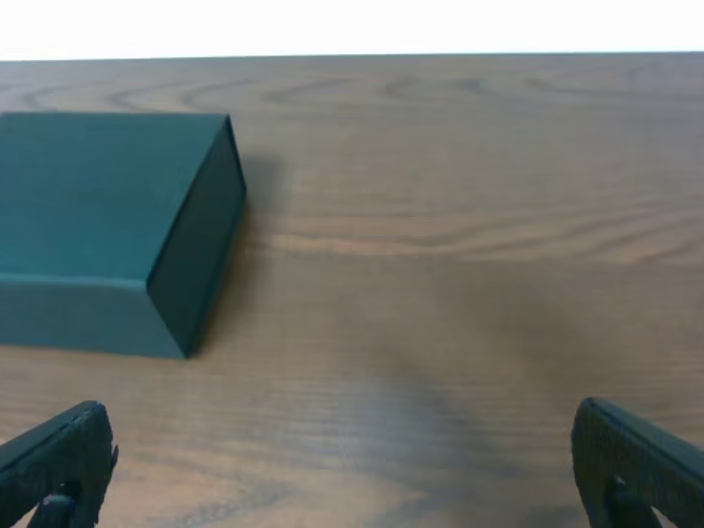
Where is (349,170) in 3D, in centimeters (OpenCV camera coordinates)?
(-0.3, -9.0, 46.1)

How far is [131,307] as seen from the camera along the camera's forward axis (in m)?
0.27

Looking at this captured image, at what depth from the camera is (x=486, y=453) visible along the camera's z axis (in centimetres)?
28.6

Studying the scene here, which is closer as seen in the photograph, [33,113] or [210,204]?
[210,204]

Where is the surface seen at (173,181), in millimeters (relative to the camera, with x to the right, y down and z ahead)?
(-120, -56, 314)

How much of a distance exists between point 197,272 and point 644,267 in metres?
0.34

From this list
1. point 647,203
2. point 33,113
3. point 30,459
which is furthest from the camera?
point 647,203

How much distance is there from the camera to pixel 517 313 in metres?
0.35

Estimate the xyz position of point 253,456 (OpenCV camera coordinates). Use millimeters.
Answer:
(-60, 117, 287)

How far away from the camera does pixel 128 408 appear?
0.31 metres

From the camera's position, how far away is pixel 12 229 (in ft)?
0.95

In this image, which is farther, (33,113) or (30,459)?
(33,113)

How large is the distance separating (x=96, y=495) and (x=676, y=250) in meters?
0.43

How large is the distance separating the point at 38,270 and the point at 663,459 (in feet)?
0.98

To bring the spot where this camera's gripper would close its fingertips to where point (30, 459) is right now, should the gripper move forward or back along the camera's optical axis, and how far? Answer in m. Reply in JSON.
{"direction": "back", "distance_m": 0.025}

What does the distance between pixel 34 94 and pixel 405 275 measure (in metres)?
0.53

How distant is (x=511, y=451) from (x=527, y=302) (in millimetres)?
113

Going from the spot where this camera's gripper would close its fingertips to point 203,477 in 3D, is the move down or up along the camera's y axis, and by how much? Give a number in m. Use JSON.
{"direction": "down", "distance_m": 0.092}

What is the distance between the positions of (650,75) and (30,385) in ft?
2.27

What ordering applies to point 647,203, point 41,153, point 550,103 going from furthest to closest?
point 550,103
point 647,203
point 41,153

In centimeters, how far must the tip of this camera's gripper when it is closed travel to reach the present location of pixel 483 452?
22.3

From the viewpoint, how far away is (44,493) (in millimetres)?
74

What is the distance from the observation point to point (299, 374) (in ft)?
1.05

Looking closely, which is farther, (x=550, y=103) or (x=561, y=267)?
(x=550, y=103)

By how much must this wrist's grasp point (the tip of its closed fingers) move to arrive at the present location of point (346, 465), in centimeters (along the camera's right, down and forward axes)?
(0.0, 8.5, 18.7)

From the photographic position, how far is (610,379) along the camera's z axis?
1.037 ft

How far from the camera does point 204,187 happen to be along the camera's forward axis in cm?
33.5
